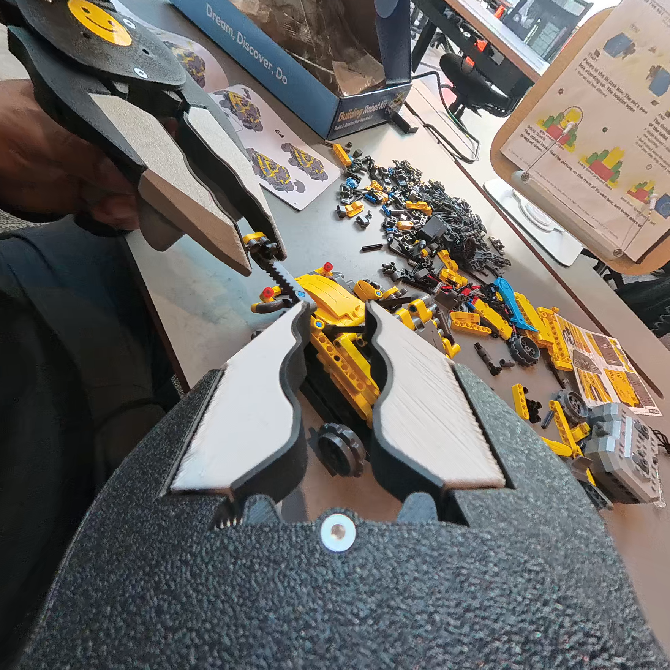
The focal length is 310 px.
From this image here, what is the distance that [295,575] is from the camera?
4.6 centimetres

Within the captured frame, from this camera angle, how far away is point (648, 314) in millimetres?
1497

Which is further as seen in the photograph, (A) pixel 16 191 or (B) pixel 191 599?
(A) pixel 16 191

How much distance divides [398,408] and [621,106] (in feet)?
2.075

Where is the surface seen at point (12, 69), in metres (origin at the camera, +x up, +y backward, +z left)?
(0.921, -1.091, 1.117)

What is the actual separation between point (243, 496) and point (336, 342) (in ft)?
0.484

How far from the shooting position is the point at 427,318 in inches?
7.47

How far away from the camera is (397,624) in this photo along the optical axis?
0.136 feet

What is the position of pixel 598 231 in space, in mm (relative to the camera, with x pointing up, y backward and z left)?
(163, -474, -414)

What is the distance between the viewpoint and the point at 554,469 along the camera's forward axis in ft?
0.214

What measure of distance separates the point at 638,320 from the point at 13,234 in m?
0.936

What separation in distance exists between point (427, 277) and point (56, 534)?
381 mm

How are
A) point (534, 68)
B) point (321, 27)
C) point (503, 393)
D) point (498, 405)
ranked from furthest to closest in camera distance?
point (534, 68) → point (321, 27) → point (503, 393) → point (498, 405)

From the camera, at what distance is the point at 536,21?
2.056 m

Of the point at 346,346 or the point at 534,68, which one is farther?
the point at 534,68

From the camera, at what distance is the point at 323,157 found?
411 mm

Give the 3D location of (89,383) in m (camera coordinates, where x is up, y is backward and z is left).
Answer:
(-0.041, -0.260, 0.205)

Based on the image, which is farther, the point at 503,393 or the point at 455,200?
the point at 455,200

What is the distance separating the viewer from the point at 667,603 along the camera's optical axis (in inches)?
10.50

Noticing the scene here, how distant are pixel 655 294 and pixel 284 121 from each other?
84.36 inches

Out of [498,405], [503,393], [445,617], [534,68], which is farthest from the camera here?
[534,68]

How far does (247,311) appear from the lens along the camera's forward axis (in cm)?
25.1

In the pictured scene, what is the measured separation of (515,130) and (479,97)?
2096 millimetres
